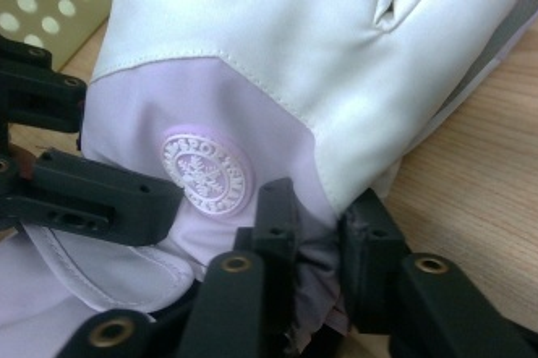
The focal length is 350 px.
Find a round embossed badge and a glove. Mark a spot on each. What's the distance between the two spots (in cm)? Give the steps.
Round embossed badge: pixel (206, 166), depth ≈ 9.1 cm
Glove: pixel (251, 93), depth ≈ 9.6 cm
Difference across the image ≈ 2.3 cm
Depth difference = 9.6 - 9.1 = 0.5 cm
Total distance = √(difference across the image² + depth difference²) = √(2.3² + 0.5²) = 2.4 cm
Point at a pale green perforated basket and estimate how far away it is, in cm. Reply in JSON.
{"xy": [52, 25], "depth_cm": 21.2}
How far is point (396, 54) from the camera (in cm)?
7.7
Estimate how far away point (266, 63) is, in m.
0.093
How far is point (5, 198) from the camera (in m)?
0.089
